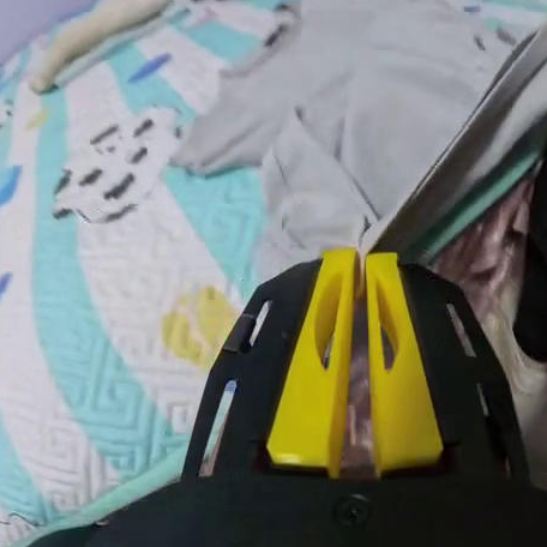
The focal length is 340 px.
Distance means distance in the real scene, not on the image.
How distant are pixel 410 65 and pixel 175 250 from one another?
0.377 metres

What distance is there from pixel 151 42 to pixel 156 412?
2.528 ft

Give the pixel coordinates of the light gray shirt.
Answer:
[359,86]

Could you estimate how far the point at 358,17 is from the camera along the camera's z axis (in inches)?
19.44

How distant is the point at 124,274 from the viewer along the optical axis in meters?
0.348

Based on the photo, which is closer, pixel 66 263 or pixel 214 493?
pixel 214 493

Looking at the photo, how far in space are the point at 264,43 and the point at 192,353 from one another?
51.1 centimetres

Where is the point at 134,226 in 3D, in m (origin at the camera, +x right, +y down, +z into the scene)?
(-0.159, -0.051, 0.374)

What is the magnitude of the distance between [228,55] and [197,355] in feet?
1.641

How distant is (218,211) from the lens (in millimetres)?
349

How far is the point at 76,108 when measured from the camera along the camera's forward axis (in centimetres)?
59.5

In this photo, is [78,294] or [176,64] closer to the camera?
[78,294]

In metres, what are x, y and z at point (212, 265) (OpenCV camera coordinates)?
(-0.058, -0.007, 0.325)

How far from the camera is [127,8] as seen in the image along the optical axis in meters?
0.697

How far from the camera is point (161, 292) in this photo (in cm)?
32.7

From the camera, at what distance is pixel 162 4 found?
28.83 inches

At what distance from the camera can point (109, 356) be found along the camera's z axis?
1.041ft
